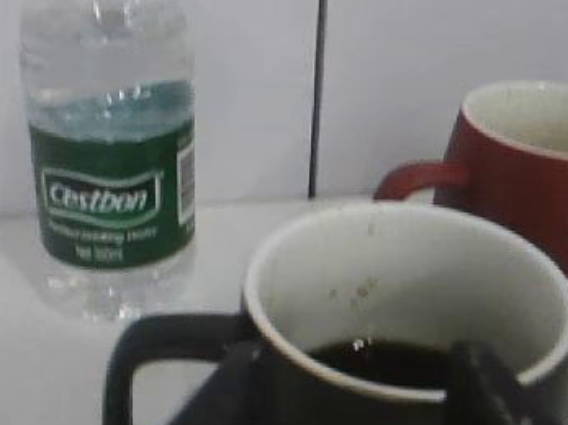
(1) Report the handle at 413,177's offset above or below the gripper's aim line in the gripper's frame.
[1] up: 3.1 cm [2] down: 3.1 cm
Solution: 2
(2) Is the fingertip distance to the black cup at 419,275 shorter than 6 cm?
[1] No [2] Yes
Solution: 1
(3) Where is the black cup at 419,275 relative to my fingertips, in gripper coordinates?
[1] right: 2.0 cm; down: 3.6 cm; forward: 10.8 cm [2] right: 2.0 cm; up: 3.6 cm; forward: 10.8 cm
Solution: 1
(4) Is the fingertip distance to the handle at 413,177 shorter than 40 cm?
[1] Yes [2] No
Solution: 1
